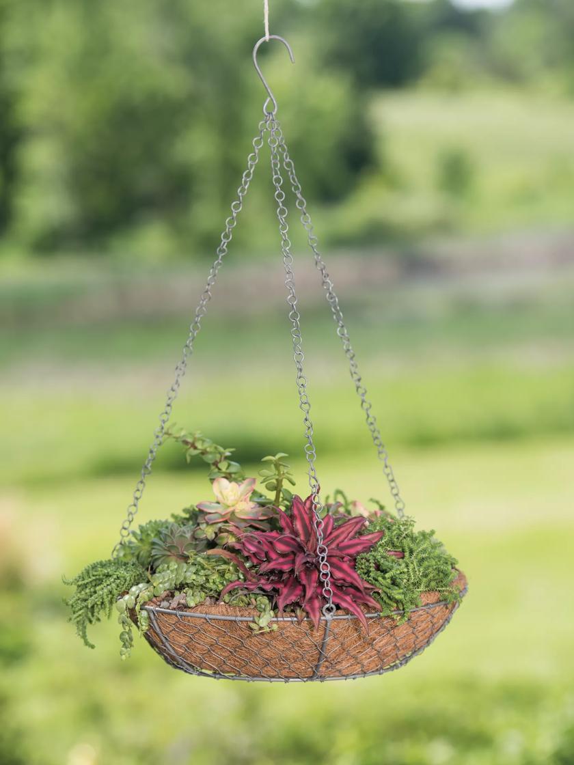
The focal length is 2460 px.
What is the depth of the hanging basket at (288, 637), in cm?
259.9
